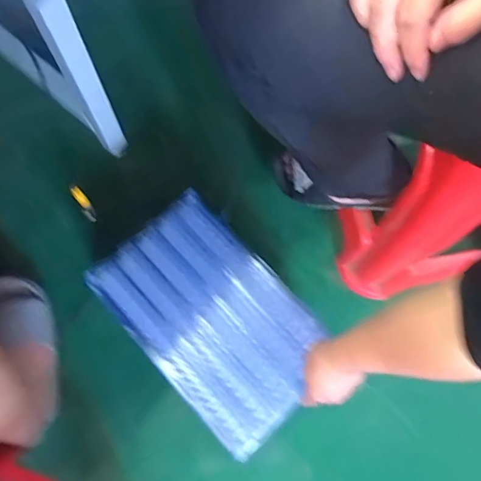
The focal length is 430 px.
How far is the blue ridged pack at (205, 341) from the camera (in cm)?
70.5
